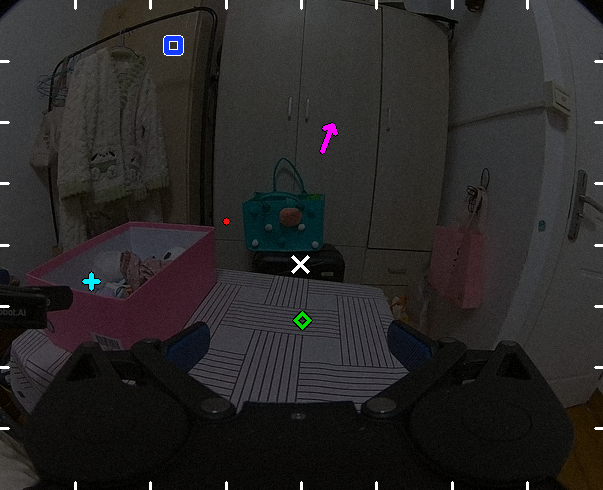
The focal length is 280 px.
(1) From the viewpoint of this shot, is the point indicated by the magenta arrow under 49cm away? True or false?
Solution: false
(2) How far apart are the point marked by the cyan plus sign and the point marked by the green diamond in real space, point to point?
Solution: I'd say 37.3cm.
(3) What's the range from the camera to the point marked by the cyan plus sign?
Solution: That's 39.7cm.
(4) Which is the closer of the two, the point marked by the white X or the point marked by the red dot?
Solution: That would be the point marked by the white X.
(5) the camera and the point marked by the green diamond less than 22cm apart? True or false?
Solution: false
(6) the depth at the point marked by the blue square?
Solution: Approximately 96.8cm.
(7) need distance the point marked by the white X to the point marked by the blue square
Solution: Close to 122.9cm.
